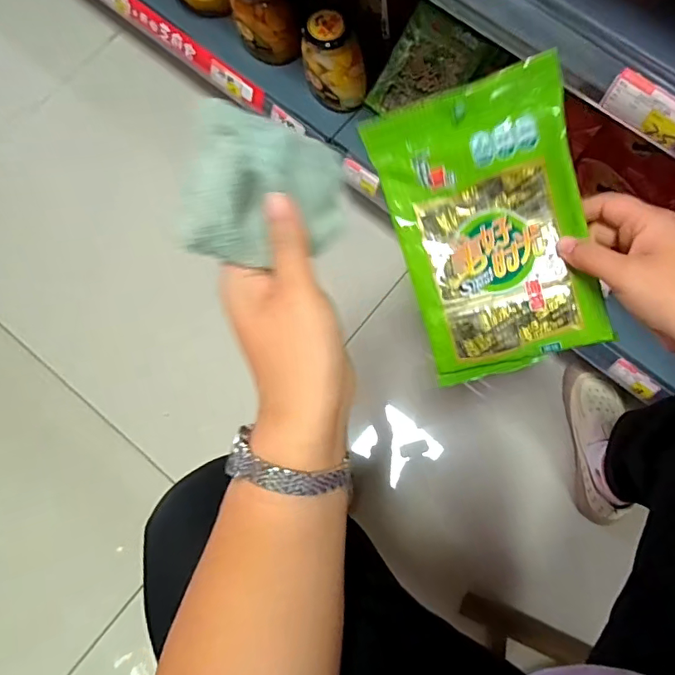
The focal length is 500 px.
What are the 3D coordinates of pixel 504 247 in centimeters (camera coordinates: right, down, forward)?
(12.7, -6.7, 36.1)

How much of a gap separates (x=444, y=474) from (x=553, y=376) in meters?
0.254

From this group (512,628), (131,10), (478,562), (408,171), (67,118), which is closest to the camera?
(408,171)

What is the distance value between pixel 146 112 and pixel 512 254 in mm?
969

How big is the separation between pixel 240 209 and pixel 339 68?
0.590 metres

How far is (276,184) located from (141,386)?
2.511 ft

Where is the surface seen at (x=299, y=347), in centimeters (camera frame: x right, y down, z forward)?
(-1.7, 0.5, 26.5)

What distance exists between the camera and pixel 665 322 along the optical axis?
0.289 m

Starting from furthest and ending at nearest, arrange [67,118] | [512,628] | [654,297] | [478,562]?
[67,118] > [478,562] > [512,628] > [654,297]

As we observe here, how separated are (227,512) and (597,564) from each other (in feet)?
2.337

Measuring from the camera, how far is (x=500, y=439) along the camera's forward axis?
0.850 m

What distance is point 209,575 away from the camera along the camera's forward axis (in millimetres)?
300

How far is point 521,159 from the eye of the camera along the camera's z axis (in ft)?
1.118

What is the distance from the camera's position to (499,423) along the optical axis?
0.859 meters

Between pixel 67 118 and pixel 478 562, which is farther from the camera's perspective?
pixel 67 118

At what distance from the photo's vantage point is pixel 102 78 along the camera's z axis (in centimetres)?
108.5

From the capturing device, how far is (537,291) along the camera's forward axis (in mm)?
355

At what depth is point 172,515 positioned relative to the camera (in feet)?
1.374

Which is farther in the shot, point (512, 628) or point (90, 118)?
point (90, 118)

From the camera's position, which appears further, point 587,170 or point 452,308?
point 587,170

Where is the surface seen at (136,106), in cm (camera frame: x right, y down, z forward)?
(-39.6, -47.0, 108.1)

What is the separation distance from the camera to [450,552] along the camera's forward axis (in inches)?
32.35

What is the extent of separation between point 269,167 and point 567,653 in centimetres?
78.1
